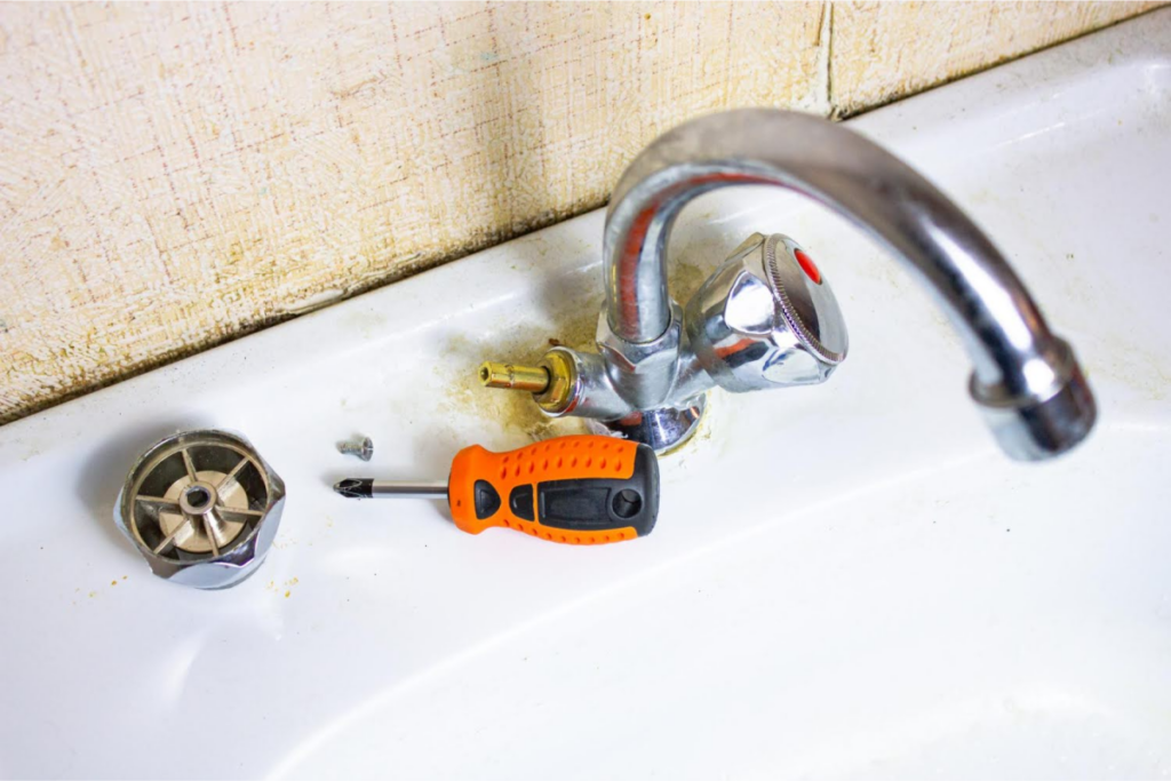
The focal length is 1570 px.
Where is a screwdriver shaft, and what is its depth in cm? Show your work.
Location: (390, 488)
Opposite edges: (334, 487), (446, 491)
Apparent span = sqrt((446 - 334)**2 + (491 - 487)**2) = 112 px
Real span ~ 3.5 cm
Depth = focal length * real span / apparent span = 1570 * 3.5 / 112 = 49.1 cm
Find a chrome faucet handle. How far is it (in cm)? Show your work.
Location: (766, 319)
Opposite edges: (684, 315), (844, 323)
Apparent span = sqrt((844 - 684)**2 + (323 - 315)**2) = 160 px
Real span ~ 4.7 cm
Depth = focal length * real span / apparent span = 1570 * 4.7 / 160 = 46.1 cm
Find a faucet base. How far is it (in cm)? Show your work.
Location: (656, 425)
Opposite edges: (591, 432), (701, 416)
Apparent span = sqrt((701 - 591)**2 + (432 - 416)**2) = 111 px
Real span ~ 3.6 cm
Depth = focal length * real span / apparent span = 1570 * 3.6 / 111 = 50.9 cm
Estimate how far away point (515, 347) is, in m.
0.518
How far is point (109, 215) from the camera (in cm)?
46.2
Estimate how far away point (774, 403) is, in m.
0.524
